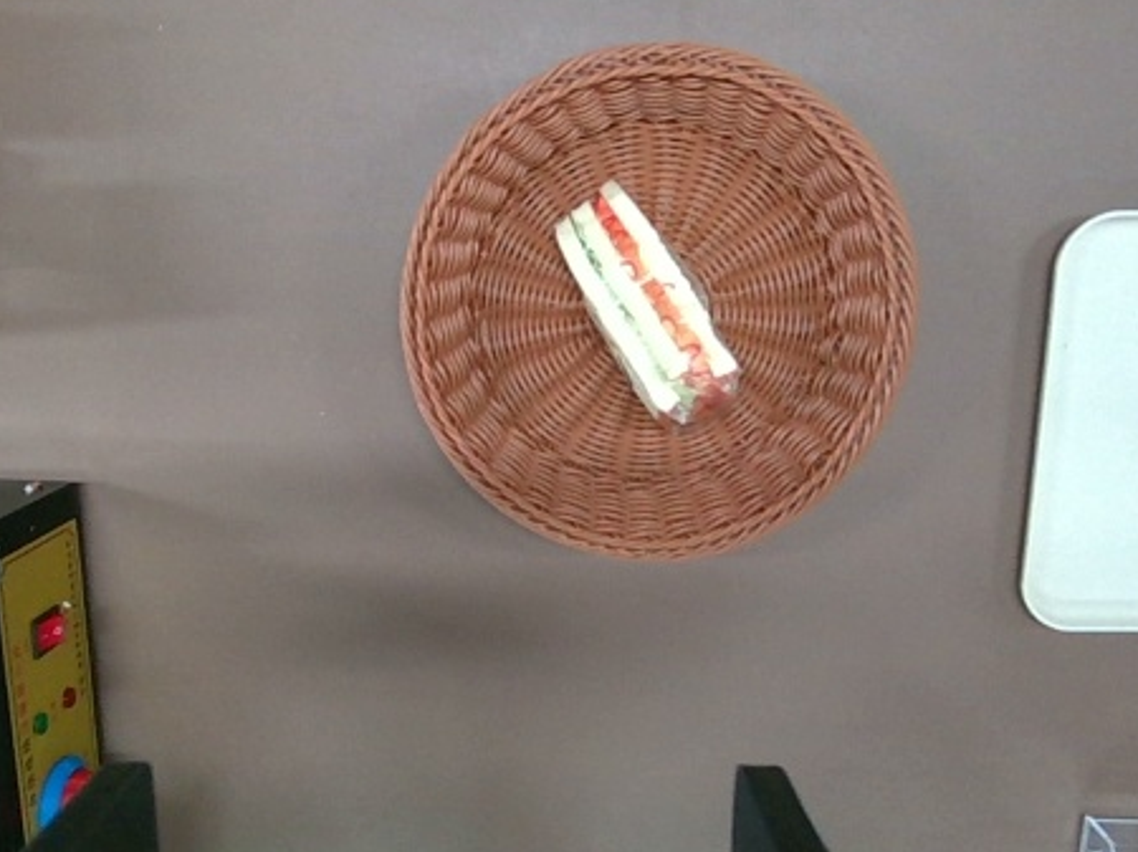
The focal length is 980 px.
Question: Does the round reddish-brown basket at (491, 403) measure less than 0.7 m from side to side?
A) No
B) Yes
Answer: B

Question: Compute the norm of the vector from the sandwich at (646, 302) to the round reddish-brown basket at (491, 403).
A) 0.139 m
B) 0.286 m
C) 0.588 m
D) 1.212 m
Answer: A

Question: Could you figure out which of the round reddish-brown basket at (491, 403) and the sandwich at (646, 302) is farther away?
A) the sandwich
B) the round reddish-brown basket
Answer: B

